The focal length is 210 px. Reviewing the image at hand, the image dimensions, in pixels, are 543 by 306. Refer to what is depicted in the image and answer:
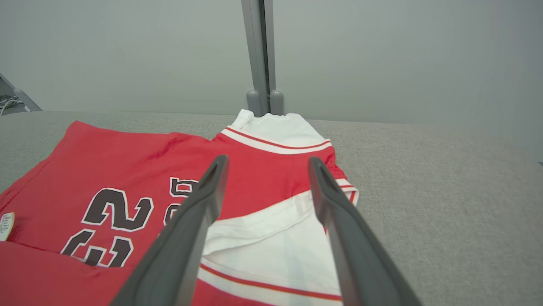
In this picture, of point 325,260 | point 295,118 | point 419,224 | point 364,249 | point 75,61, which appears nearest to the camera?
point 364,249

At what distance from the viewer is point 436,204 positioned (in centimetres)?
21.9

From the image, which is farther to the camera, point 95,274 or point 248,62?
point 248,62

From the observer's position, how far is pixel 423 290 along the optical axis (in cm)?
16.7

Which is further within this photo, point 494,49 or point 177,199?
point 494,49

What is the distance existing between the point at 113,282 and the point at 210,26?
0.520 meters

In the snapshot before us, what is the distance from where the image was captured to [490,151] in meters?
0.272

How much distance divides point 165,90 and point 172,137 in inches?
17.50

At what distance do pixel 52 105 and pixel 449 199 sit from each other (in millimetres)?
1254

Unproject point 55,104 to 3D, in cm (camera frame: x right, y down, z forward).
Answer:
(-86.9, -18.7, 79.9)

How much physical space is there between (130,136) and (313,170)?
0.325 meters

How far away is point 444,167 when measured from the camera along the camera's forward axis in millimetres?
254

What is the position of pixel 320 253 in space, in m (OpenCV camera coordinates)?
(0.044, 0.091, 0.182)

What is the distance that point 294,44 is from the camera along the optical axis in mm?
495

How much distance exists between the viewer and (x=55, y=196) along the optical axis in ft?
0.813

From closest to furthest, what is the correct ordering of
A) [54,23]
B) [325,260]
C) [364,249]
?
[364,249] → [325,260] → [54,23]

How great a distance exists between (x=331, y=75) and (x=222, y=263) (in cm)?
49.9

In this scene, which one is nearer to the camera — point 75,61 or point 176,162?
point 176,162

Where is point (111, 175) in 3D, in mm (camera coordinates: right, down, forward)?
(-208, 32, 266)

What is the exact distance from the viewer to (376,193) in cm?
23.1

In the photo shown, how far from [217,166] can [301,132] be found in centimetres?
22.6

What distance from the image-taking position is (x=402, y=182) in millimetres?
241

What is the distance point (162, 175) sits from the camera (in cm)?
26.2
